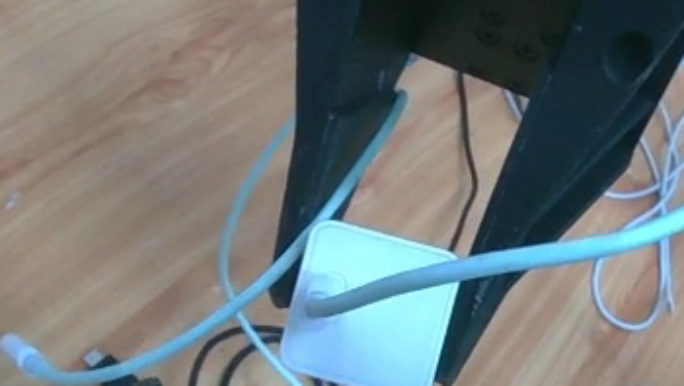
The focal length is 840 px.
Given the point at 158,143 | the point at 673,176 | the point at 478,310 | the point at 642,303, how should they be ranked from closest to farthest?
the point at 478,310, the point at 158,143, the point at 642,303, the point at 673,176

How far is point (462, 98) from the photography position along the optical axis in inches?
22.93

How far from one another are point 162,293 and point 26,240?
0.223 ft

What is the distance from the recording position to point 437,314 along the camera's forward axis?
0.166 metres

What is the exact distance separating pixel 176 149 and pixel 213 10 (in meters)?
0.103

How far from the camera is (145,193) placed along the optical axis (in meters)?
0.447

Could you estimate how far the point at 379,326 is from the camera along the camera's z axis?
0.166 meters

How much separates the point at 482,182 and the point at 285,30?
0.158 metres

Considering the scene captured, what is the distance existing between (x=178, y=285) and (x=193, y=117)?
10.3 cm

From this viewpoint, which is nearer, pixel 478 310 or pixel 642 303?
pixel 478 310

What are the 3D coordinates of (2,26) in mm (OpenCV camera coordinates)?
(-175, -85, 458)

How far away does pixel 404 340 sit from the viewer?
0.542ft

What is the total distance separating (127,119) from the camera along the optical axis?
0.463 meters

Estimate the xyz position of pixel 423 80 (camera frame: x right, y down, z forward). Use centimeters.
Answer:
(5.6, -7.4, 57.4)

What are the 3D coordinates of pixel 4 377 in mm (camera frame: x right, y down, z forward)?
(-149, 82, 374)

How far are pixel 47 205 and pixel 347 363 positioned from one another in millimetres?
294

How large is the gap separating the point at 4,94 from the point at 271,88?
0.148 meters

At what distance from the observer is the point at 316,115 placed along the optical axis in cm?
17.6

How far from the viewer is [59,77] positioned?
1.502 ft

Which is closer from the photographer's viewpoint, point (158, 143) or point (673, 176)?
point (158, 143)

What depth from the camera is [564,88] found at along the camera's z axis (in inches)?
6.20

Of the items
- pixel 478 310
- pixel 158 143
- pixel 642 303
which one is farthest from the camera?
pixel 642 303
